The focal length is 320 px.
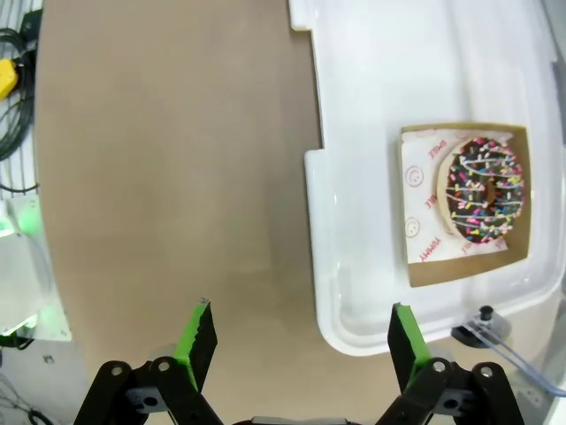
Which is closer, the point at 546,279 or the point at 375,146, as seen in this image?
the point at 375,146

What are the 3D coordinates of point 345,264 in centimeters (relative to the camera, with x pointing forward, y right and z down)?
(26.4, 5.2, 3.7)

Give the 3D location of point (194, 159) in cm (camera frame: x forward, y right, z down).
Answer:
(25.4, -7.4, -4.9)

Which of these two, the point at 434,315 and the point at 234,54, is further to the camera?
the point at 434,315

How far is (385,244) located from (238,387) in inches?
7.84

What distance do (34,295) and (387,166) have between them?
0.496 meters

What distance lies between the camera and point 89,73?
233 mm

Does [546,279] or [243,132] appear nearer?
[243,132]

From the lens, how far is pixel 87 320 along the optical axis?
26.9 cm

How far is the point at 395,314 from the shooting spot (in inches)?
4.94

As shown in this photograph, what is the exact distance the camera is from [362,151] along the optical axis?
256mm

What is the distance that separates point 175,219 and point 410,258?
209mm

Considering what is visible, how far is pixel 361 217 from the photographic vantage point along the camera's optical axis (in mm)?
262

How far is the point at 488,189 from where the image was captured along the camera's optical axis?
23.2 centimetres

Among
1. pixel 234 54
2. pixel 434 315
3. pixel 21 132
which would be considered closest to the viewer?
pixel 234 54

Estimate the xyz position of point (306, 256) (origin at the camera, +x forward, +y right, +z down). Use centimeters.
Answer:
(27.2, 1.9, 3.1)

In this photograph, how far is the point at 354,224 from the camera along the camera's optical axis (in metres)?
0.262

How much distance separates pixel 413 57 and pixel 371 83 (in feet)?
0.171

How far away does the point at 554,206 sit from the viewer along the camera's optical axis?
275 millimetres

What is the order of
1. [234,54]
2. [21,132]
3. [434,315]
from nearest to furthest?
[234,54] < [434,315] < [21,132]

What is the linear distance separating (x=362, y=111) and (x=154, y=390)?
9.58 inches

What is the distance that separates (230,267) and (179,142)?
0.114 m

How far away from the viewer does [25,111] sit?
13.78 inches
